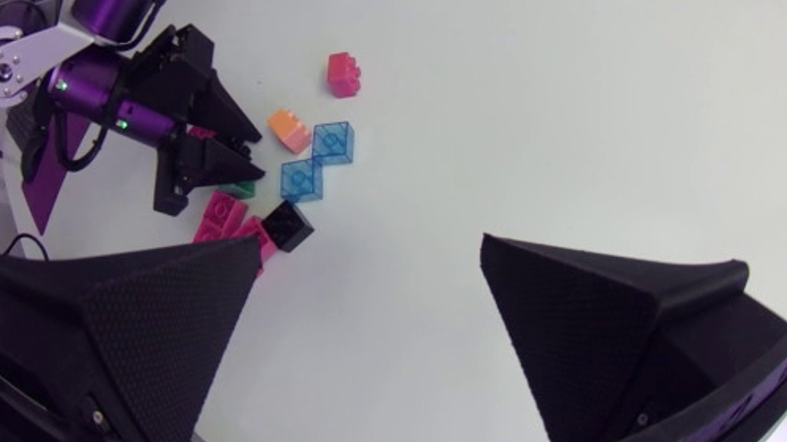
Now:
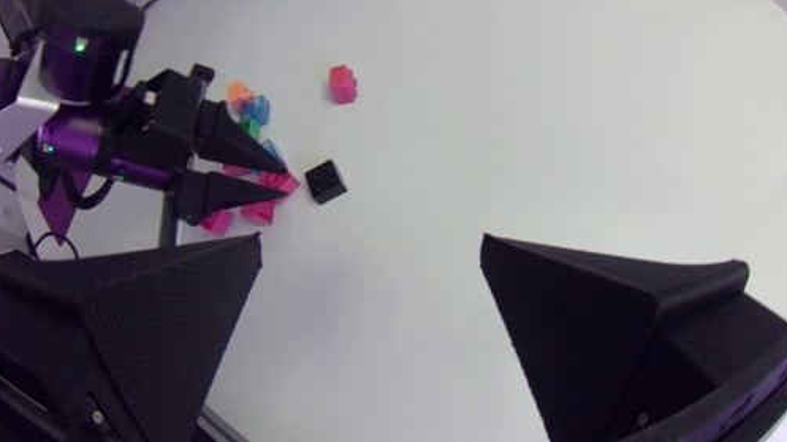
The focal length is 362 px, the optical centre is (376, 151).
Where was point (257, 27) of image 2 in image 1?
[251, 1]
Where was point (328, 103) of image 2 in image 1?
[327, 96]
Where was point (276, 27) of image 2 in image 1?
[272, 2]
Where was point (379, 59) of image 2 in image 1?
[388, 46]
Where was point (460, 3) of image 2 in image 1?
out of view
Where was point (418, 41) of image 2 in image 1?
[435, 28]
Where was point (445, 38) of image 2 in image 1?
[466, 26]
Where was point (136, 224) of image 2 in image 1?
[117, 220]
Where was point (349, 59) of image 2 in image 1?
[350, 46]
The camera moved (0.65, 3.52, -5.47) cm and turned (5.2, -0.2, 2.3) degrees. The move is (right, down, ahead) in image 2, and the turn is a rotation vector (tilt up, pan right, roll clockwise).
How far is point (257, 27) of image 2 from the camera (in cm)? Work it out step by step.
Match in image 1: (251, 1)
Lens distortion: too large to triangulate
Depth by eye ≈ 54.5 cm
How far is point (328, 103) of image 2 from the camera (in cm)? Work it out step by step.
Match in image 1: (327, 96)
Lens distortion: small
With the camera's turn undone = (327, 96) rotated by (-5.2, 0.2, -2.3) degrees = (327, 131)
Disparity in y = 131 − 103 = 28 px
Pixels from centre = 131 − 151 = -20 px
Depth = (focal length × move down − pixels from centre × move ahead) / disparity = (362 × 3.52 − (-20) × (-5.47)) / 28 = (1274.24 − 109.4) / 28 = 1164.84 / 28 = 41.6 cm
